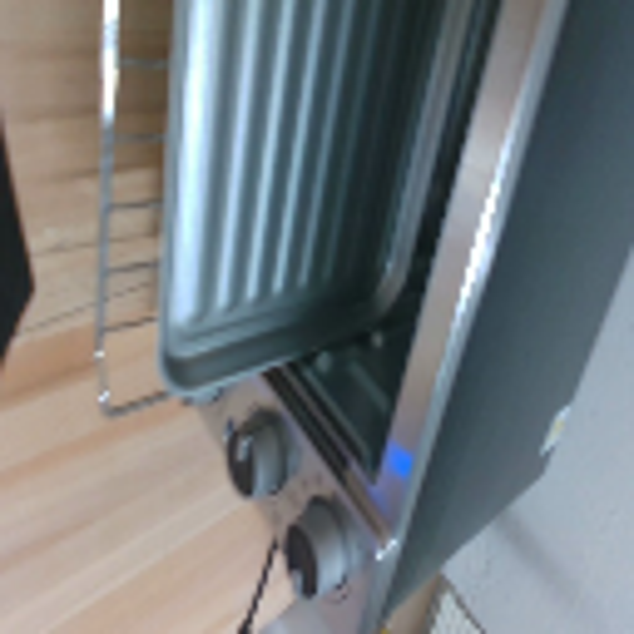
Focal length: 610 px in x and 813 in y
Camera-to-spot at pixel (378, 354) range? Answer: About 15.9 inches
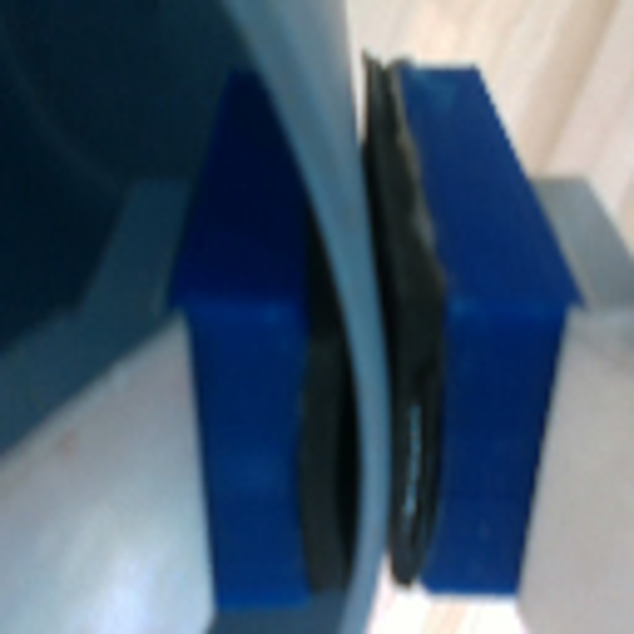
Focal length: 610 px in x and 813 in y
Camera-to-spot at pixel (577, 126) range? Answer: About 17.8 inches
